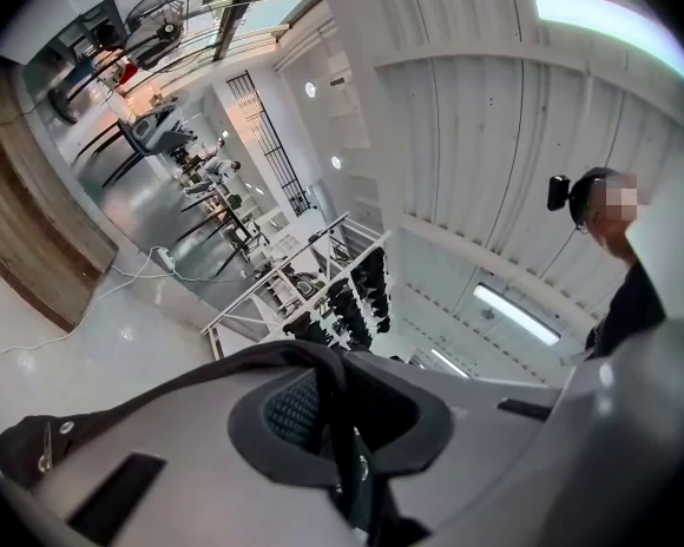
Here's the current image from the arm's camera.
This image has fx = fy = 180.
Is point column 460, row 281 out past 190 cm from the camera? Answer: Yep
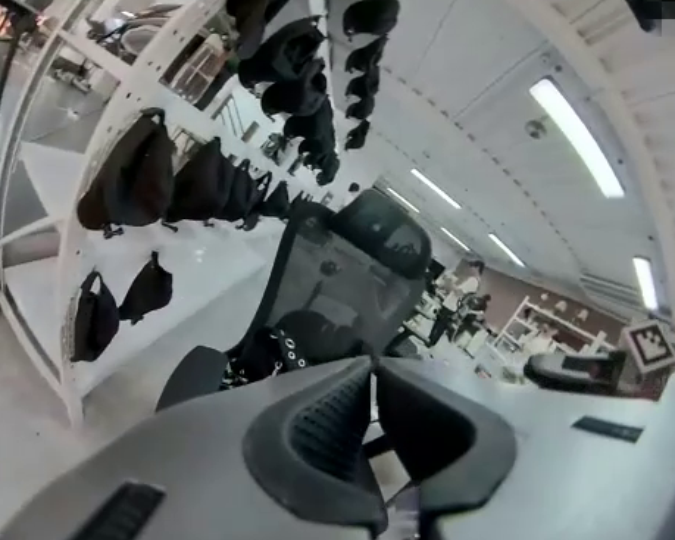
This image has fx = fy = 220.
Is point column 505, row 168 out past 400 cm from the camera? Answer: Nope
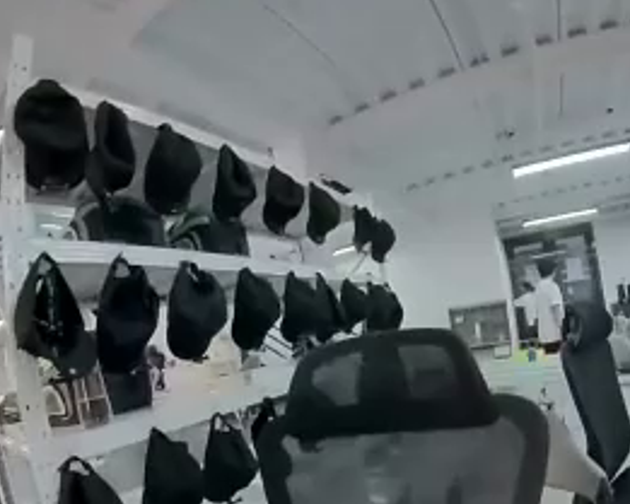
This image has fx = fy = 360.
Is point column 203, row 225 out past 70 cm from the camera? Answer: Yep
